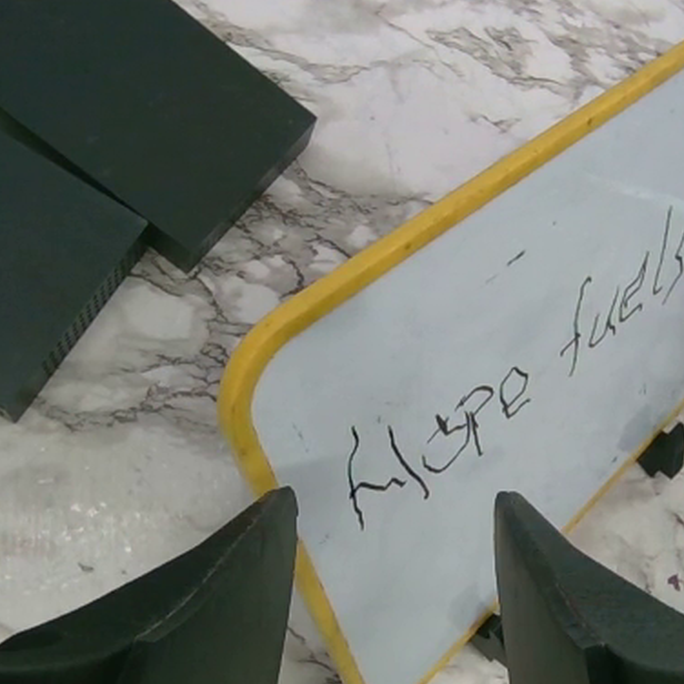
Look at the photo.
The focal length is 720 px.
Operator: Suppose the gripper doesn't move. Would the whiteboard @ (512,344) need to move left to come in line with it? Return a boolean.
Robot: true
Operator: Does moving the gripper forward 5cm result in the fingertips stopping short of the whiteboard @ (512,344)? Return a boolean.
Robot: true
